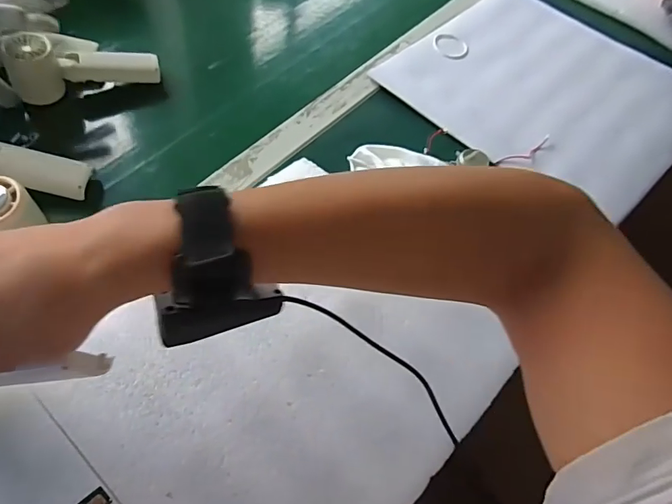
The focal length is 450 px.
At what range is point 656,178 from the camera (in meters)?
0.558

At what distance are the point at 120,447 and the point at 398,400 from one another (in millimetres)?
207

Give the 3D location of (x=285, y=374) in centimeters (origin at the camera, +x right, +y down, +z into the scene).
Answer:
(-4.1, 9.7, 33.6)

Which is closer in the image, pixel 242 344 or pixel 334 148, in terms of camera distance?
pixel 242 344

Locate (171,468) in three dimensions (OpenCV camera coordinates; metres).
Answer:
(-0.116, 0.153, 0.285)

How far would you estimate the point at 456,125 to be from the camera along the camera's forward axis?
0.566 m

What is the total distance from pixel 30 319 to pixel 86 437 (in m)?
0.151

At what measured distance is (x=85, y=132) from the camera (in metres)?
0.586

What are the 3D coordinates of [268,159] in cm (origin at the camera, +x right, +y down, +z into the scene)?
(-7.9, -10.0, 50.2)

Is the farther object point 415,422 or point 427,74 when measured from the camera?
point 427,74

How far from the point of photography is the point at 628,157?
1.871ft

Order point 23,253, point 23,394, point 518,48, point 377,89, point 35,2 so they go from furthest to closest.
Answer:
point 518,48
point 377,89
point 35,2
point 23,394
point 23,253

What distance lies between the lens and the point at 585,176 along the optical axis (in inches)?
21.49

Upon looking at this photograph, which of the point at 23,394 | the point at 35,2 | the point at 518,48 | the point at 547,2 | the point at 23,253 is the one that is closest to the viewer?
the point at 23,253

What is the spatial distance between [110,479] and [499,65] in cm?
64.7

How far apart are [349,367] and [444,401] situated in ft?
0.255

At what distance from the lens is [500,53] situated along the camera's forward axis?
659mm

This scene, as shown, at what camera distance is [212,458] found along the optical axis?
0.960ft

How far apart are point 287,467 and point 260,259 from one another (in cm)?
17.5

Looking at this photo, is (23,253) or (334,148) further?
(334,148)

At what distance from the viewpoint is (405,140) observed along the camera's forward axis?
54.7 centimetres

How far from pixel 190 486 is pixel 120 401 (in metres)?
0.082

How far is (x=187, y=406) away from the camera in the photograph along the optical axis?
0.310 metres
